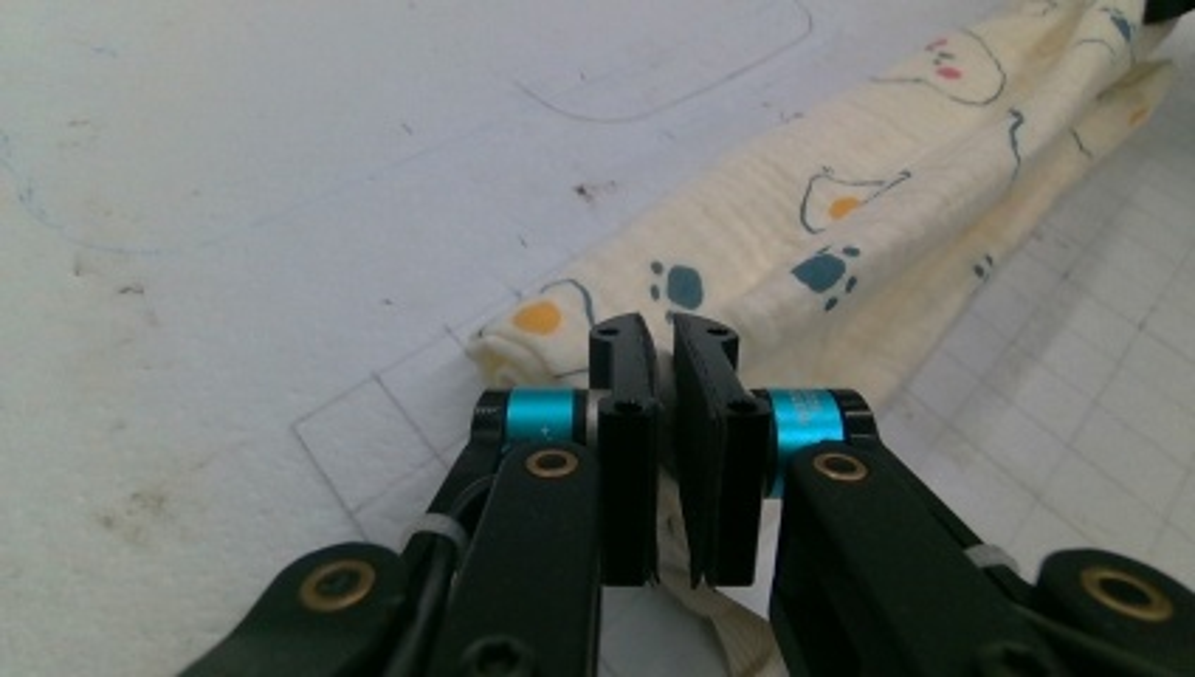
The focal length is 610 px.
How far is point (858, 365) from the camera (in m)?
0.146
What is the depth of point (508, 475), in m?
0.068
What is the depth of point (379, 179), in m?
0.171
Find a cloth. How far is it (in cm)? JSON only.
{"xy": [832, 244], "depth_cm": 13.4}
